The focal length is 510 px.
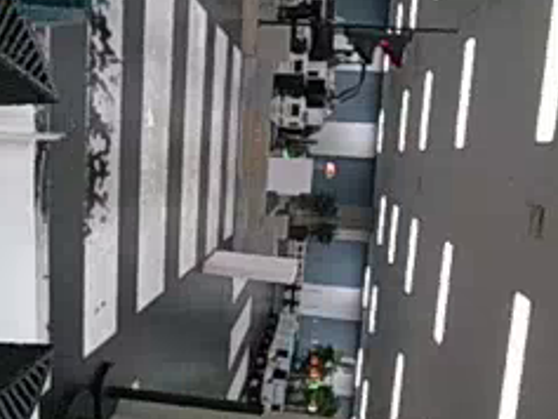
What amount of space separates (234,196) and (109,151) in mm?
3828

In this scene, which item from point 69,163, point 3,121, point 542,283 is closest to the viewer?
point 3,121

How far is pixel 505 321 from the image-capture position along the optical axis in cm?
436.6

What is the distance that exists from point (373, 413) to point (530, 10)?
27.214ft

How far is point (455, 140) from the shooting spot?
6.497 m

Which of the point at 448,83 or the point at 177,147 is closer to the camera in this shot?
the point at 177,147

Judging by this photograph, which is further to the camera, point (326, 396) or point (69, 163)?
point (326, 396)

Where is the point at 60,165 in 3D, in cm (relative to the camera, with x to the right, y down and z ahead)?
(-94.7, -18.9, 213.1)

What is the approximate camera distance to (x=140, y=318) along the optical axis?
3266 mm

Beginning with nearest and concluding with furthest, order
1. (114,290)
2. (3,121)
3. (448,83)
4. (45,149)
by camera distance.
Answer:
(3,121) → (45,149) → (114,290) → (448,83)

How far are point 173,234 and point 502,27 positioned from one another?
12.268 feet

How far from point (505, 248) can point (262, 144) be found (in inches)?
159.39

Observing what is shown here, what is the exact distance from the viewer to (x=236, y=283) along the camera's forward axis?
23.226 ft

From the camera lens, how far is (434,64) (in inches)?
321.11

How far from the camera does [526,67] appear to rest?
4.448 metres

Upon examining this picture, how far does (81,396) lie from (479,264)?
13.333ft

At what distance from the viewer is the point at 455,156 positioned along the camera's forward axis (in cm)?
643.5

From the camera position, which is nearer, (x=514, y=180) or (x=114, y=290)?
(x=114, y=290)

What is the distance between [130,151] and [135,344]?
124.4 centimetres

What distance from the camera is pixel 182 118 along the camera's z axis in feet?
12.827

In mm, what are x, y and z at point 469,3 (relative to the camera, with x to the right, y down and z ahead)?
(2247, -2454, 6341)

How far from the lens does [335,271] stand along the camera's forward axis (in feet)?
45.622

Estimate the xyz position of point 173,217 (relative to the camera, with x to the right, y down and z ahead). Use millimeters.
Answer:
(-814, 63, 3844)
